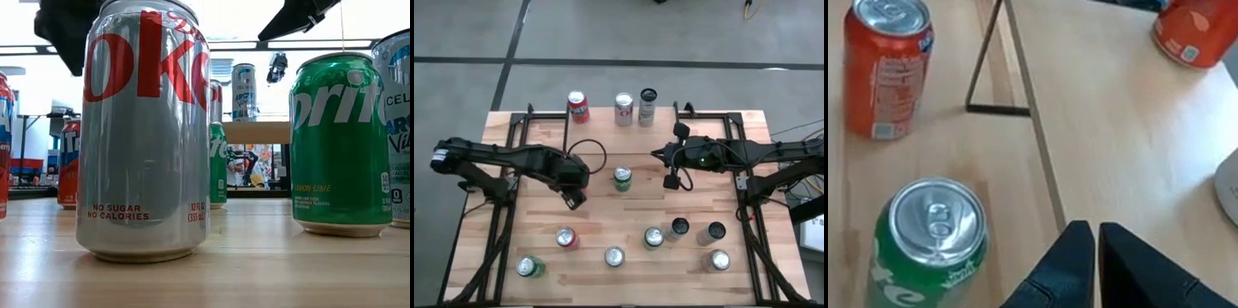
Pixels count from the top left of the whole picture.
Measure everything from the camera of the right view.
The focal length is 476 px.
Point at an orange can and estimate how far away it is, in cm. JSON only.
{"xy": [888, 60], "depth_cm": 34.4}
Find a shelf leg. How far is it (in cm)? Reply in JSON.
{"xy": [997, 110], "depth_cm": 49.3}
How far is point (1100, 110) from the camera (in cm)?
32.7
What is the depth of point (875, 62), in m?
0.344
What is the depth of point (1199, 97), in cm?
38.0
